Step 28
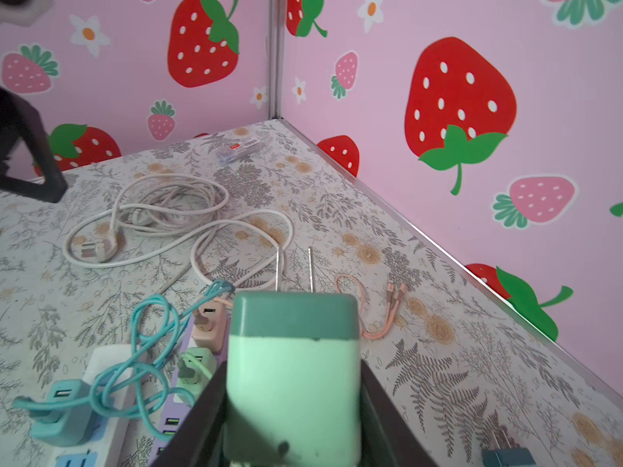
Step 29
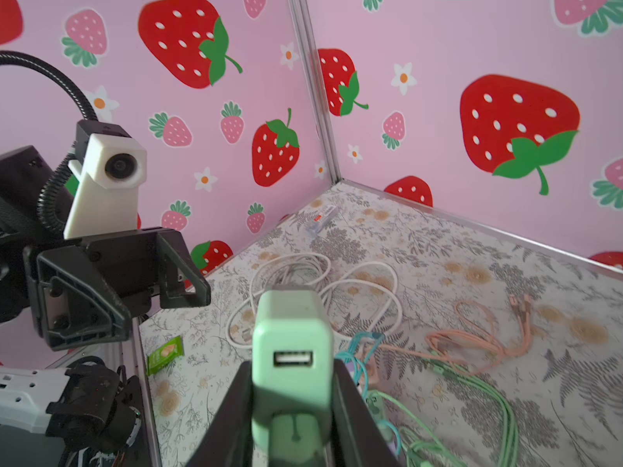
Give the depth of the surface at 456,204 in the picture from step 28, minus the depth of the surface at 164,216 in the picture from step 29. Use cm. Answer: -17.5 cm
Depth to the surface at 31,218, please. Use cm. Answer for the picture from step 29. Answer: 20.6 cm
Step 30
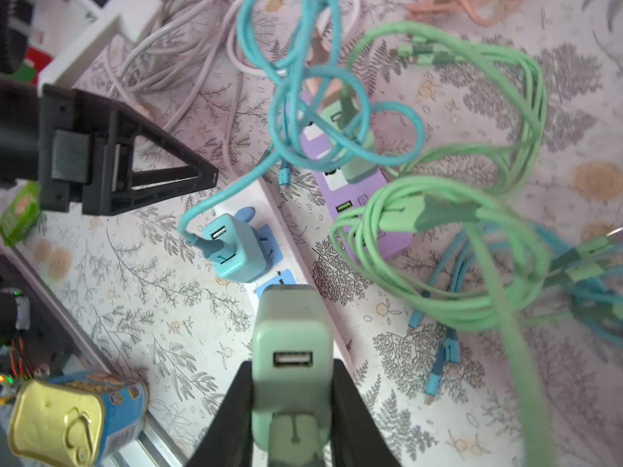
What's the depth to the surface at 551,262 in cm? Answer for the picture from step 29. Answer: 49.5 cm
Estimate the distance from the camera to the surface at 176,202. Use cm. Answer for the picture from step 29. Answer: 65.8 cm
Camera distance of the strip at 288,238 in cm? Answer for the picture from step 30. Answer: 22.3 cm
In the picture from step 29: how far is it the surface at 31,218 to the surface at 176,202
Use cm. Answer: 47.1 cm
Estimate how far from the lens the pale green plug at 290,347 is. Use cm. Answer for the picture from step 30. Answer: 8.0 cm
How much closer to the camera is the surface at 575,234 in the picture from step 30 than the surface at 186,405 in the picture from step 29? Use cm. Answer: 26.0 cm
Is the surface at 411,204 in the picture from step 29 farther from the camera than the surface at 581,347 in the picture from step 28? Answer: Yes
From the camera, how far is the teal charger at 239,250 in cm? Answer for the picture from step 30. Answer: 17.5 cm
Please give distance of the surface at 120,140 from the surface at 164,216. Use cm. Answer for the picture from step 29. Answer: 53.3 cm
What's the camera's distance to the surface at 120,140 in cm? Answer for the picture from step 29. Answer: 18.0 cm
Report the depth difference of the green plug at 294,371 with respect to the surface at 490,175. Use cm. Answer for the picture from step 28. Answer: -34.6 cm
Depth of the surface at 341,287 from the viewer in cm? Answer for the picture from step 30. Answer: 23.1 cm
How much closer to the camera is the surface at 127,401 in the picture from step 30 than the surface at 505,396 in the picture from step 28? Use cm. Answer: 12.7 cm
